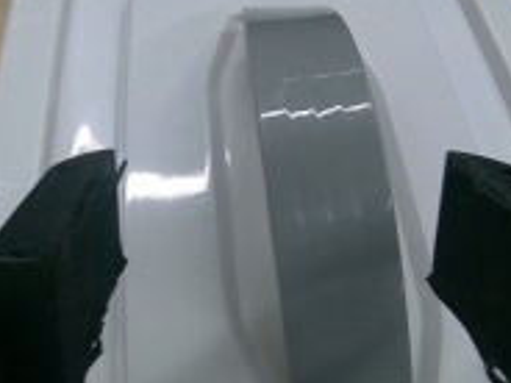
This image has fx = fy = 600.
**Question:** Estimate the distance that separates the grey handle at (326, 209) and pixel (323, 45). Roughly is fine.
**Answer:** 0.04 metres or so.

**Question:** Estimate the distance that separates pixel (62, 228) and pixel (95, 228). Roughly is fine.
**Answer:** 0.01 metres or so.

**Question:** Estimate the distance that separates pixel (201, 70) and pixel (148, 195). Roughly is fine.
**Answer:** 0.05 metres or so.

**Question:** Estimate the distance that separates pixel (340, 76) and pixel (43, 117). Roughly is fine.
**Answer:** 0.08 metres or so.

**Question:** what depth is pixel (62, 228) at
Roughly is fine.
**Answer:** Close to 0.07 metres.

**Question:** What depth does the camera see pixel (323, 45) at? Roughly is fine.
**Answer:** It's roughly 0.14 metres from the lens.

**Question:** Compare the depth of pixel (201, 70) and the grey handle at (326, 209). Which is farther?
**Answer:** That would be pixel (201, 70).

